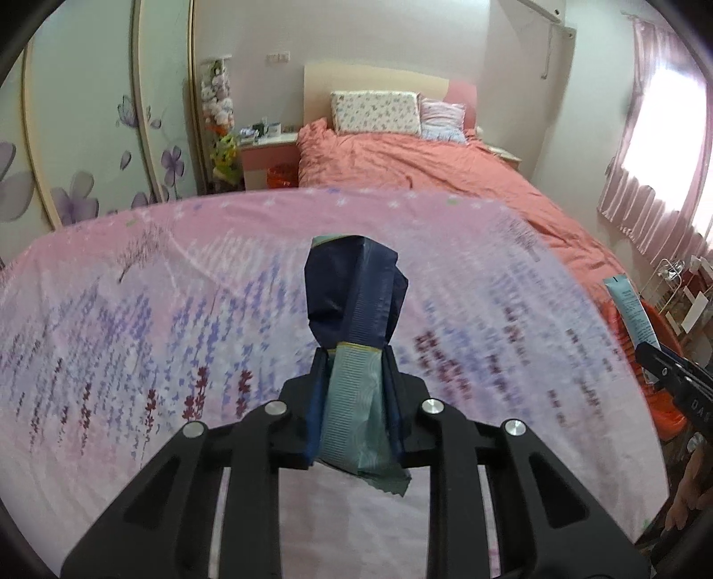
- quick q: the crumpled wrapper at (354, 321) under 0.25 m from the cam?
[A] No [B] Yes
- [B]
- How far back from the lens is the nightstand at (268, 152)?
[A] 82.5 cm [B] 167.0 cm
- [B]
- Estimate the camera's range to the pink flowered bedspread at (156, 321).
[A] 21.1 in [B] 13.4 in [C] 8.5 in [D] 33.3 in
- [C]
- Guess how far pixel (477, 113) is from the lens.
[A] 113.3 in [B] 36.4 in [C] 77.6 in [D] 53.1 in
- [C]
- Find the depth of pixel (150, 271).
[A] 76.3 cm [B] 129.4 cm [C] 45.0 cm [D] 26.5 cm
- [D]
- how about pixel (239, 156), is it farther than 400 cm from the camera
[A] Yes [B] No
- [B]
